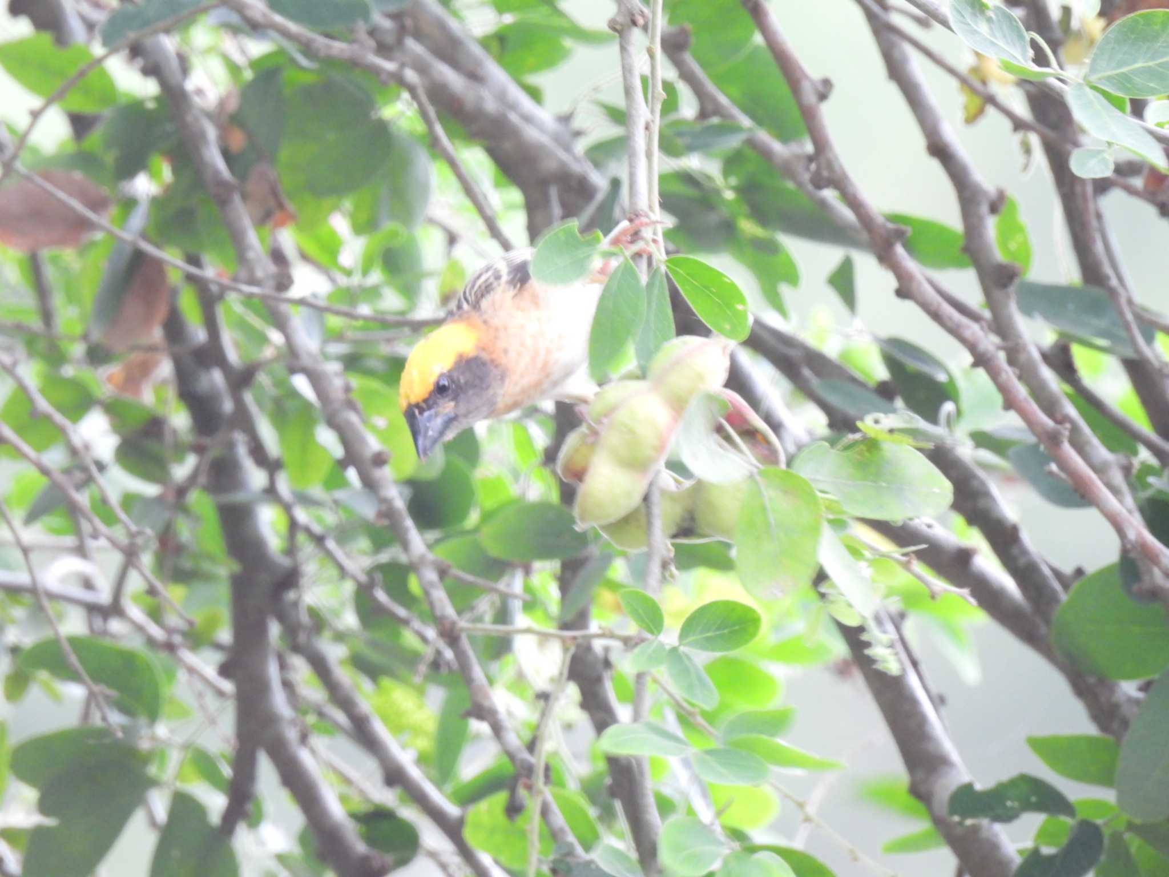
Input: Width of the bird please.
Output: 5.2 cm
